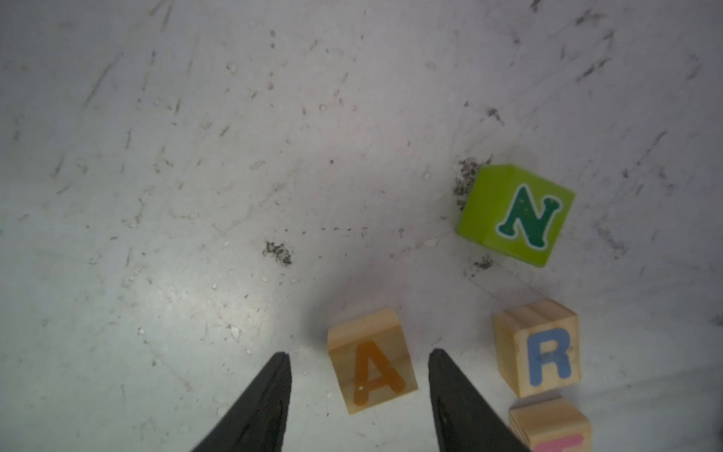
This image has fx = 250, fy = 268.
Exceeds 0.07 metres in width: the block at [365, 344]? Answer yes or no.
No.
